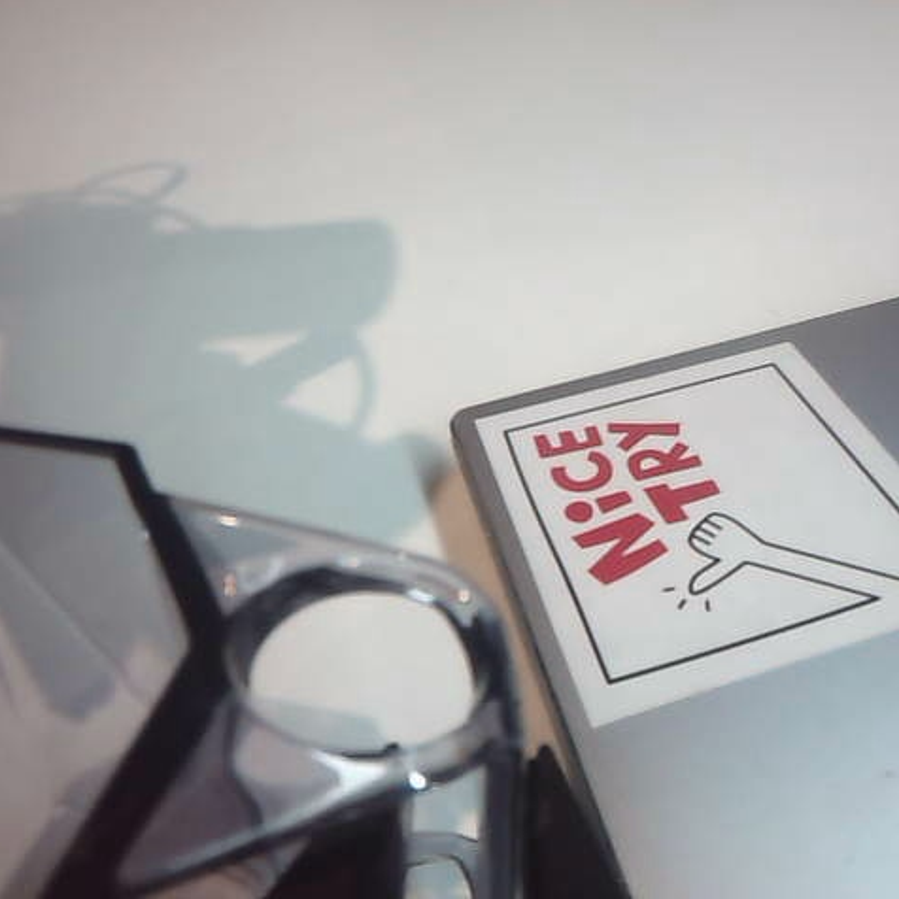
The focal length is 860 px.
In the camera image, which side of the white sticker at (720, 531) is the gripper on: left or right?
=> left
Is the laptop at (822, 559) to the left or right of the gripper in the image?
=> right
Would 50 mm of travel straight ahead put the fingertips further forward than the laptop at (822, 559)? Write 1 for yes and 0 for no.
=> 0
